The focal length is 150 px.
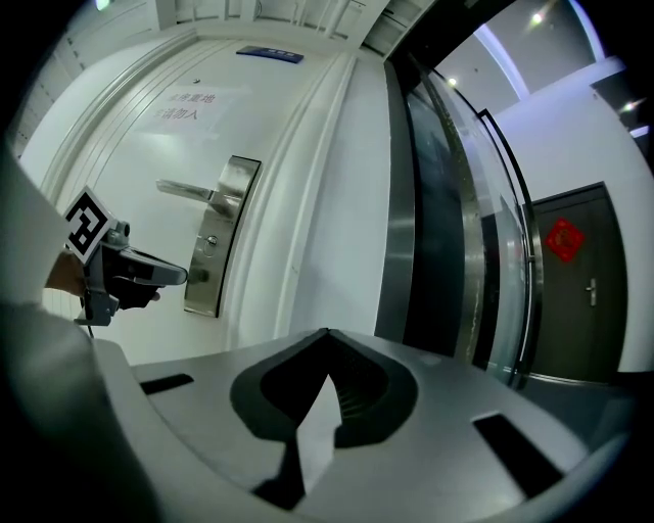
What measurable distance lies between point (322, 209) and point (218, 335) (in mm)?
313

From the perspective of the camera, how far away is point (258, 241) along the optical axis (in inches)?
9.62

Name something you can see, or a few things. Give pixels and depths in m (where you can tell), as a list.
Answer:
- lock plate [219,235]: 0.245 m
- dark door [573,275]

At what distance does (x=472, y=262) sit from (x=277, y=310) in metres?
0.315

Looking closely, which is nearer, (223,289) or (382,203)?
(223,289)

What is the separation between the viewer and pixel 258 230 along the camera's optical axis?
0.812 ft

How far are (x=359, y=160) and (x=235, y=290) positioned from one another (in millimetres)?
386

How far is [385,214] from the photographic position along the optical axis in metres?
0.347

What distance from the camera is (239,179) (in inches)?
10.58

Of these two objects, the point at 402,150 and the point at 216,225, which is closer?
the point at 216,225

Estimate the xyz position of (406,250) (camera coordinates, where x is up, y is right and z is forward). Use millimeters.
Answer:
(10, 151, 284)

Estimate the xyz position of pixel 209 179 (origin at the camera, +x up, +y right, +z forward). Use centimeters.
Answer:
(16.1, -24.9, 25.6)

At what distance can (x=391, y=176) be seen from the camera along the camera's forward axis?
362 mm

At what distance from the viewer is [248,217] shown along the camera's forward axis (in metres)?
0.251

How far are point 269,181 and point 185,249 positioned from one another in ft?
0.687

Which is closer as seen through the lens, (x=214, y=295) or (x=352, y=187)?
(x=214, y=295)

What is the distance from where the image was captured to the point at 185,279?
221mm

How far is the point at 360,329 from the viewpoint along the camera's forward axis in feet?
0.960
